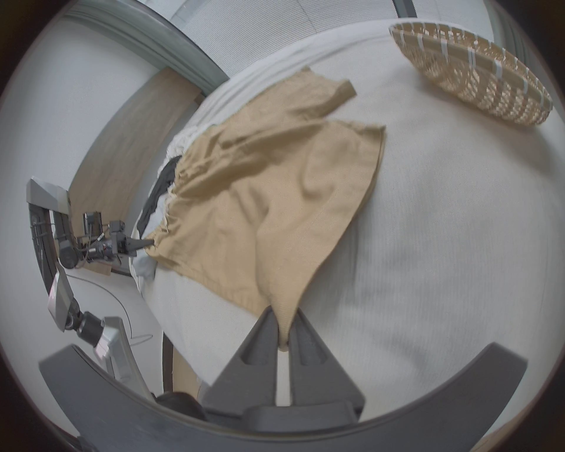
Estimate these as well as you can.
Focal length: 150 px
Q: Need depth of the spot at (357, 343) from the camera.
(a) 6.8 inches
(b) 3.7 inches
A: (b) 3.7 inches
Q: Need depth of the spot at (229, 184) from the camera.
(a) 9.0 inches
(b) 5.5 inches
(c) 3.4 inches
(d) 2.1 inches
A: (a) 9.0 inches
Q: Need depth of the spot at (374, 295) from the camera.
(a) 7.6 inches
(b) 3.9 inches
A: (b) 3.9 inches
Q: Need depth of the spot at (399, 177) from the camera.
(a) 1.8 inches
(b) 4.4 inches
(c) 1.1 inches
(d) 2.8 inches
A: (b) 4.4 inches
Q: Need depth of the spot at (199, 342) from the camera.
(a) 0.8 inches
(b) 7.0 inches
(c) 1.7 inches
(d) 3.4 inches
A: (b) 7.0 inches
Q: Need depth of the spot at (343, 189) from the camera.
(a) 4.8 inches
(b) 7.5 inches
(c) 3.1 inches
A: (a) 4.8 inches
